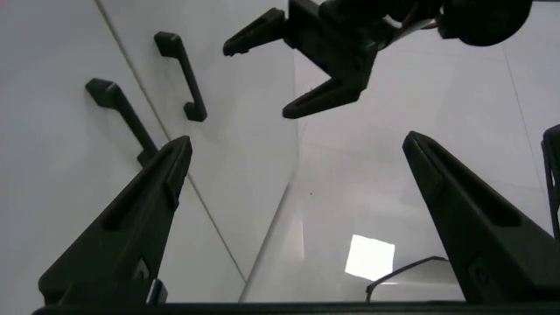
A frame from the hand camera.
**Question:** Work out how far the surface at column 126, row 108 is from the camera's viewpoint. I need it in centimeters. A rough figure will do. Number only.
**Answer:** 23

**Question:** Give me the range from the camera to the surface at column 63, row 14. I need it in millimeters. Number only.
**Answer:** 203

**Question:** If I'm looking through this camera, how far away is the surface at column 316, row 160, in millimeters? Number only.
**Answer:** 987

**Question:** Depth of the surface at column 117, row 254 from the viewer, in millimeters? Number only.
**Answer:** 73

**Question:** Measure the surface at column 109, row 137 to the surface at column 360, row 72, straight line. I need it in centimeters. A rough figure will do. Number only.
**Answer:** 23

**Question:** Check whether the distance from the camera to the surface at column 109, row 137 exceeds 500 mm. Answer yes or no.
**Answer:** No.

